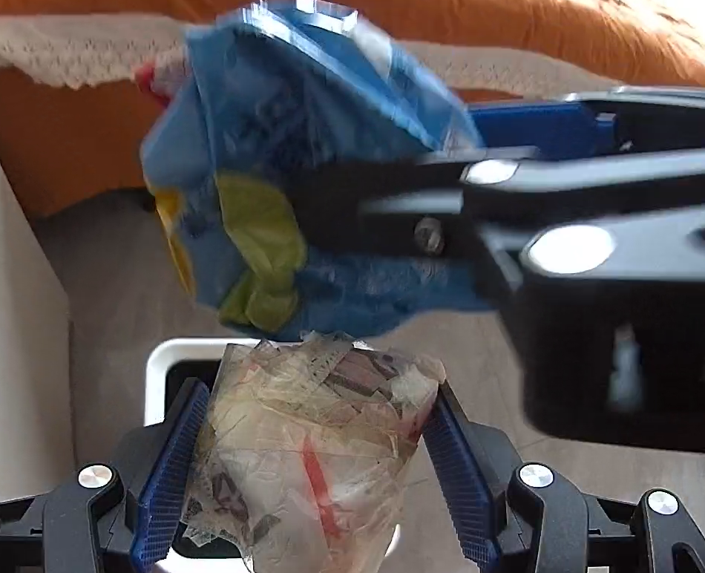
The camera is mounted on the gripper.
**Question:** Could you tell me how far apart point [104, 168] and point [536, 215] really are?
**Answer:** 63.4 centimeters

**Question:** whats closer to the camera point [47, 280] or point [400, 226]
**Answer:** Point [400, 226]

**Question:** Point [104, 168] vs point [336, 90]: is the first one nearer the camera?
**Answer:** Nope

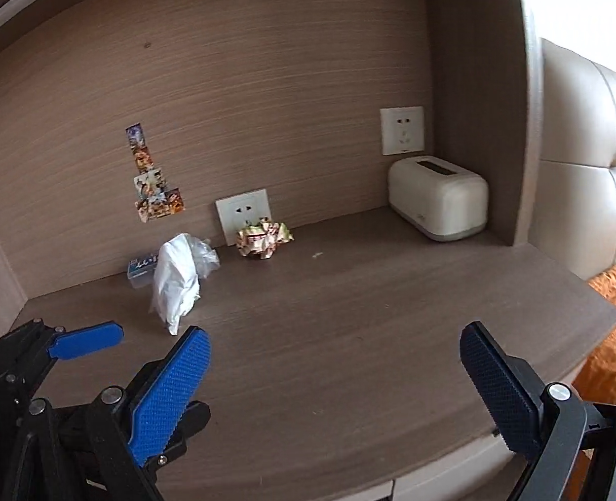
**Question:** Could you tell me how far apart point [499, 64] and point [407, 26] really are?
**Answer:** 19.4 centimeters

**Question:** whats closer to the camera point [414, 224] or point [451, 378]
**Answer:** Point [451, 378]

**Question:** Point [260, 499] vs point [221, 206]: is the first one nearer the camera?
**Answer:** Yep

